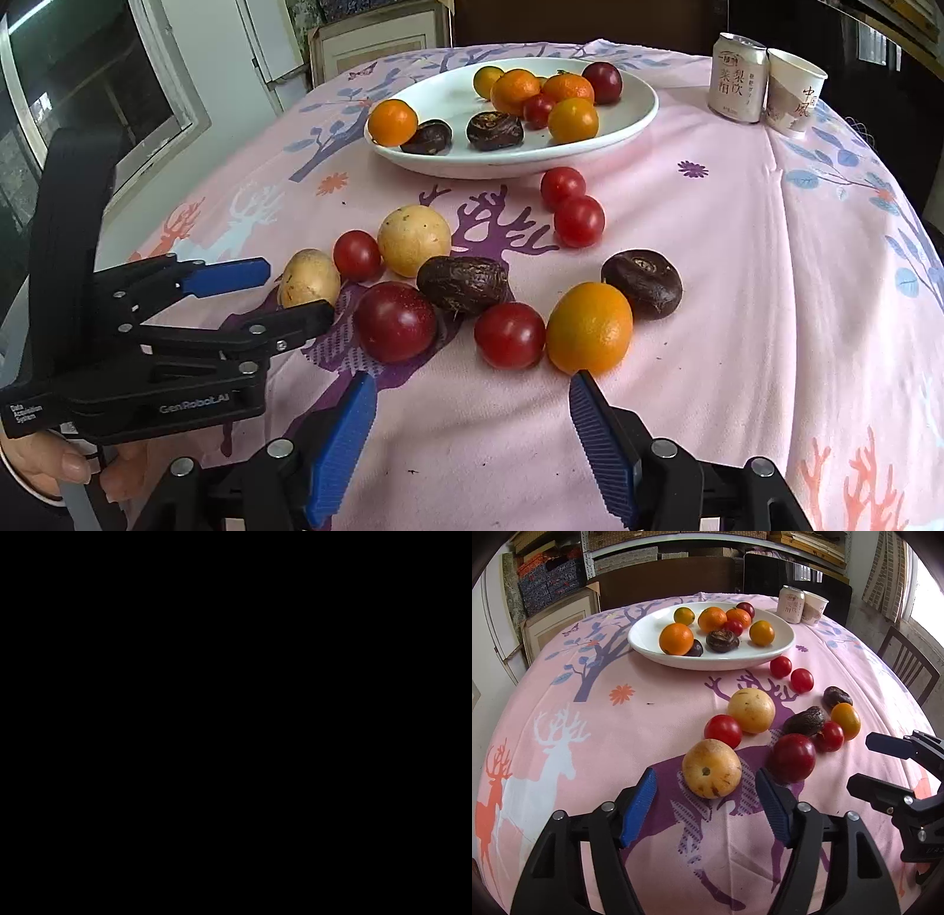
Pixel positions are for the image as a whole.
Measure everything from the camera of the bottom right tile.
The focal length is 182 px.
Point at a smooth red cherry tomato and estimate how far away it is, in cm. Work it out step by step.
Position in the image: (723, 731)
Edge pixels: (706, 723), (742, 736)
Size in the image = sqrt((742 - 706)^2 + (736 - 723)^2) = 38 px
Real size ≈ 3.0 cm
Depth = focal length * real size / size in the image = 182 * 3.0 / 38 = 14.4 cm
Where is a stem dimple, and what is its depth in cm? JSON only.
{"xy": [706, 771], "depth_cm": 11.1}
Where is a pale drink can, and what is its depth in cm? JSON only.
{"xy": [791, 604], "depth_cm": 31.5}
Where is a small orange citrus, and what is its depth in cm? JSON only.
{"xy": [845, 721], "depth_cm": 14.3}
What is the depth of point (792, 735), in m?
0.123
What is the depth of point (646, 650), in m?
0.183
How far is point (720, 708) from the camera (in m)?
0.180
